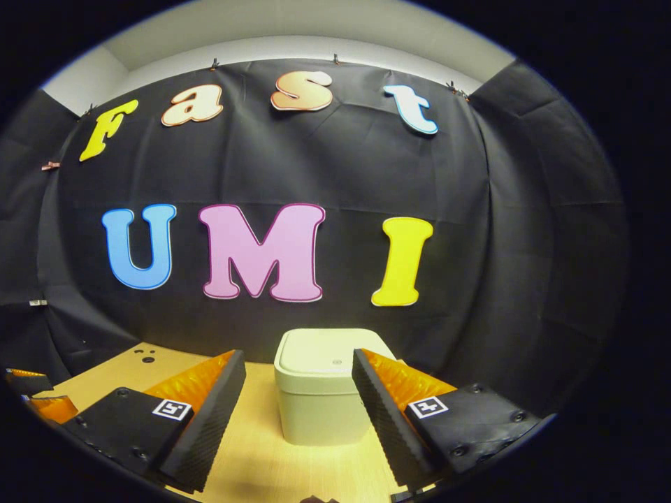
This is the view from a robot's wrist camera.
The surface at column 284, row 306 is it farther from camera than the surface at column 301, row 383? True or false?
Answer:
true
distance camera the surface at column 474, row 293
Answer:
approximately 676 mm
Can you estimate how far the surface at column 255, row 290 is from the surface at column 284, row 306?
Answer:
approximately 100 mm
